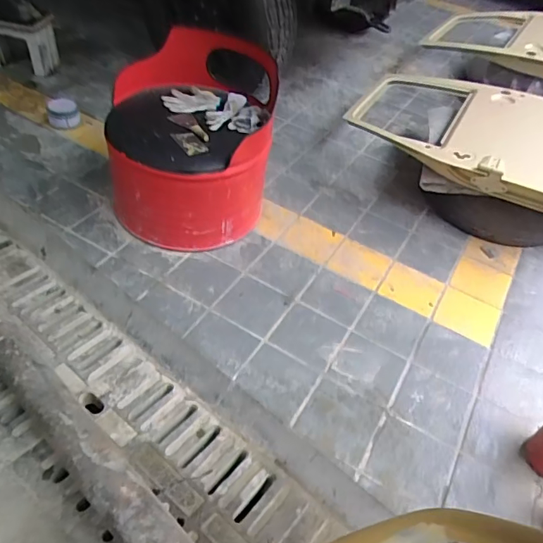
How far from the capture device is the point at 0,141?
2.04 m

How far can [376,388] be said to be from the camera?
4.626ft

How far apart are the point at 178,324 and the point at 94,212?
627 millimetres

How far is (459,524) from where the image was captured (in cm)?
27.8

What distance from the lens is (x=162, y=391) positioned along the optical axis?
1.42 m

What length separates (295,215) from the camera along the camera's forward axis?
1.94 meters

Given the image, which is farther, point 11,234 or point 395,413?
point 11,234

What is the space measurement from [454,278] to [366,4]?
1.27 meters

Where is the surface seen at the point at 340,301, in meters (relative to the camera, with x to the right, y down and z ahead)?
(0.231, 0.101, 1.624)

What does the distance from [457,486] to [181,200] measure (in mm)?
1134

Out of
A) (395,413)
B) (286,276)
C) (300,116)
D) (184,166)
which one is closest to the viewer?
(395,413)

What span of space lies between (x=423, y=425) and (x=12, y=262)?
4.703ft

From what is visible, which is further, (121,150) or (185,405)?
(121,150)

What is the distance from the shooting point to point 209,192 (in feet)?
5.11

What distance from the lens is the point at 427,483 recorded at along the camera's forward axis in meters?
1.24

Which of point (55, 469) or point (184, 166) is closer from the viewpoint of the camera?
point (55, 469)

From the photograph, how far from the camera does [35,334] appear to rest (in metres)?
1.47

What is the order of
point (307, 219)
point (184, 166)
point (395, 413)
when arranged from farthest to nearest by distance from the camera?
1. point (307, 219)
2. point (184, 166)
3. point (395, 413)

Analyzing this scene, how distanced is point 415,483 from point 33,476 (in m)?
0.95

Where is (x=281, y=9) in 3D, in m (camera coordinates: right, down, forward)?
(0.045, -1.192, 2.196)

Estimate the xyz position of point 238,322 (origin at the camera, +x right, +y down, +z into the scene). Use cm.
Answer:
(-10.2, 15.9, 151.1)

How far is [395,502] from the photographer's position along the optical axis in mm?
1185

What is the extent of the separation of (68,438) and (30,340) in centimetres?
41.3
